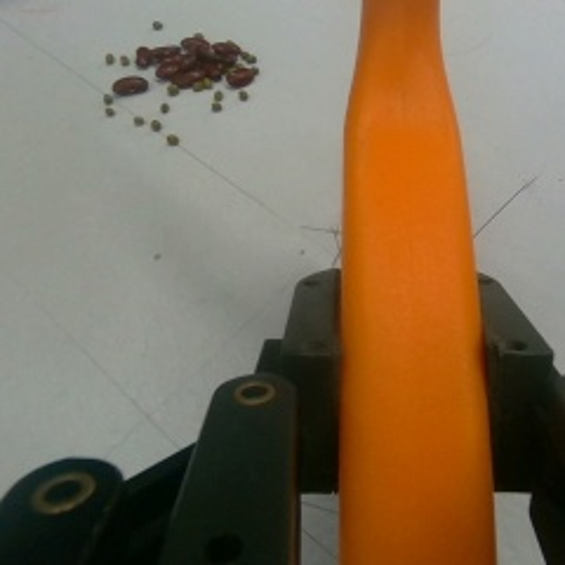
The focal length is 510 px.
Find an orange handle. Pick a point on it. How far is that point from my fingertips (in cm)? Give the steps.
Where the fingertips would meet: pixel (388, 311), depth ≈ 11.2 cm
Orange handle: pixel (415, 488), depth ≈ 7.1 cm
Ahead = object depth − fingertip depth = 7.1 − 11.2 = -4.1 cm
Right of the fingertips ≈ 0.1 cm
Down from the fingertips ≈ 2.2 cm
Distance = √(ahead² + right² + down²) = √((-4.1)² + 0.1² + 2.2²) = 4.7 cm
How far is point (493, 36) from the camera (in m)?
0.289
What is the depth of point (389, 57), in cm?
12.1
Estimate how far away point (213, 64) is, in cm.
26.9
